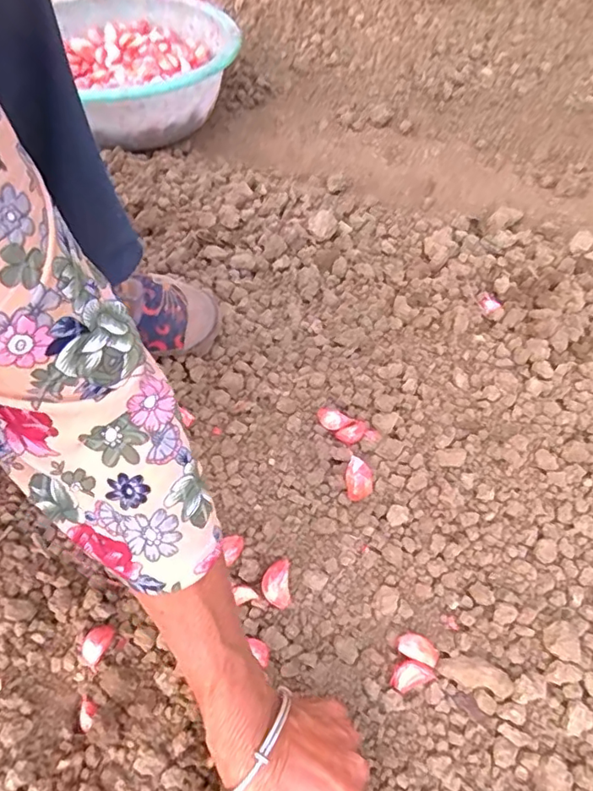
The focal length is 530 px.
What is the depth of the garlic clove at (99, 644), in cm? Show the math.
Endpoints: (110, 625), (84, 662)
Actual span: about 3.5 cm
Span in the image = sqrt((110 - 84)^2 + (662 - 625)^2) = 45 px
Distance = focal length * actual span / span in the image = 530 * 3.5 / 45 = 41.2 cm
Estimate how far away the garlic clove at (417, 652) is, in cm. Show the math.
Endpoints: (397, 639), (439, 657)
Actual span: about 3.6 cm
Span in the image = sqrt((439 - 397)^2 + (657 - 639)^2) = 46 px
Distance = focal length * actual span / span in the image = 530 * 3.6 / 46 = 41.5 cm
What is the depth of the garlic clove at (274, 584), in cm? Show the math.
Endpoints: (279, 559), (281, 610)
Actual span: about 4.2 cm
Span in the image = sqrt((281 - 279)^2 + (610 - 559)^2) = 51 px
Distance = focal length * actual span / span in the image = 530 * 4.2 / 51 = 43.6 cm
